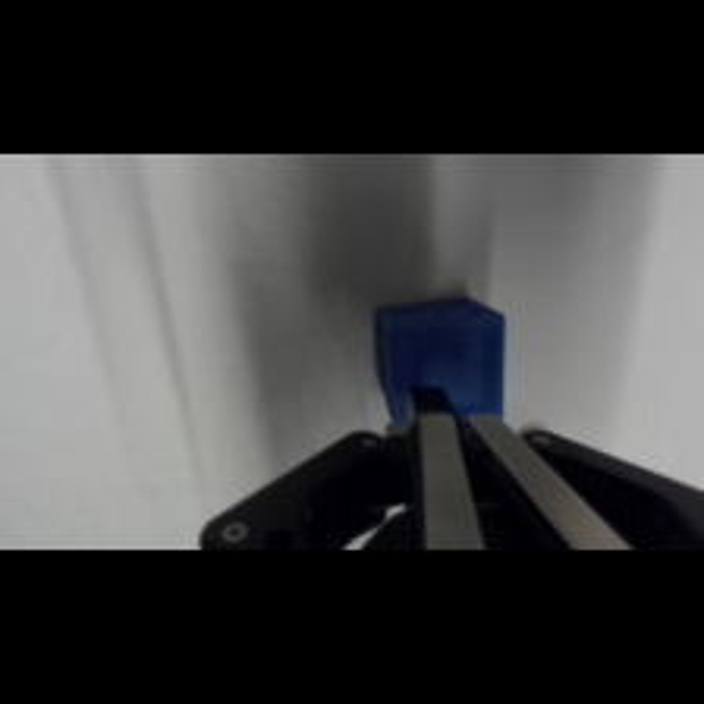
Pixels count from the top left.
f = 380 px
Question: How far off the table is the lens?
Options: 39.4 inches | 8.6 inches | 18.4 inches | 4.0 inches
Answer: 8.6 inches

